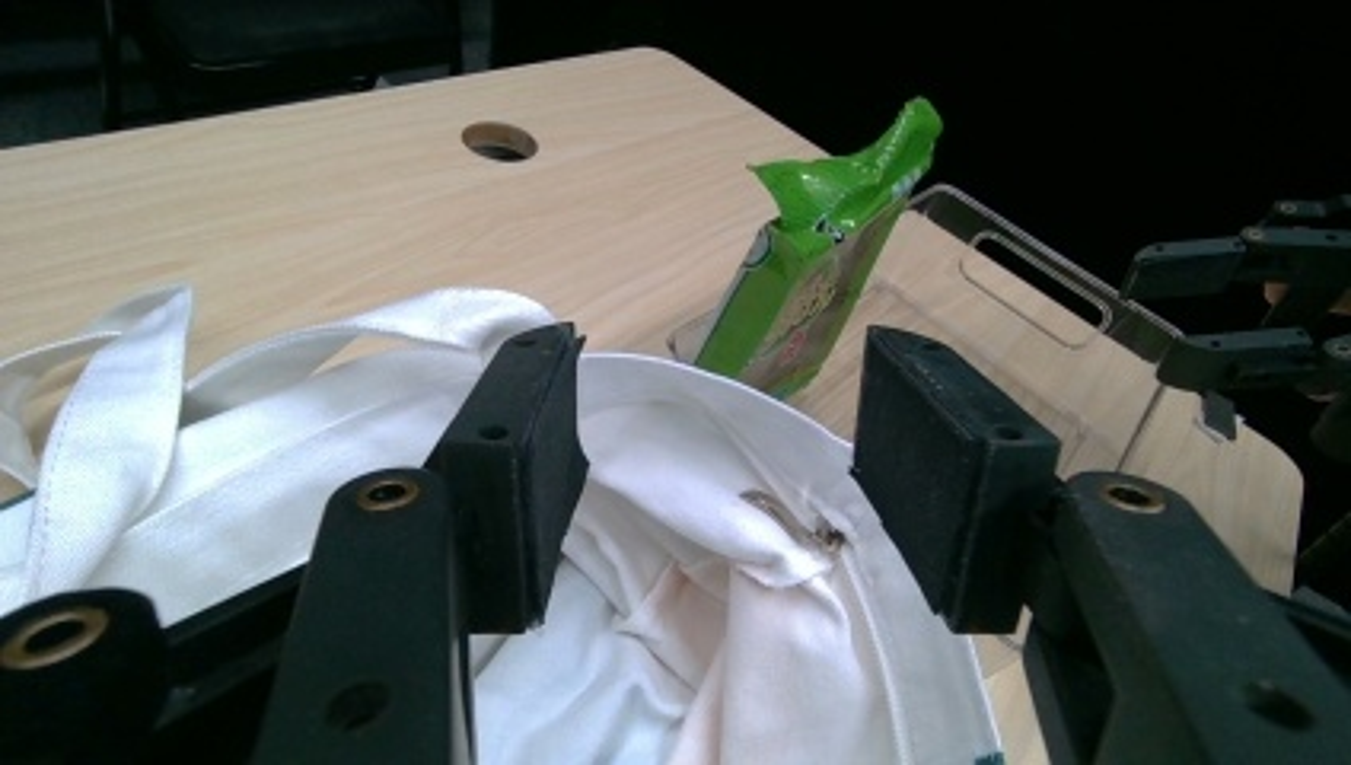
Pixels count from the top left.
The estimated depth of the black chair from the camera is 81.7 cm.
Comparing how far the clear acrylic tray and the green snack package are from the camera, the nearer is the green snack package.
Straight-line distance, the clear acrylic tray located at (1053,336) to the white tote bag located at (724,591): 34.9 cm.
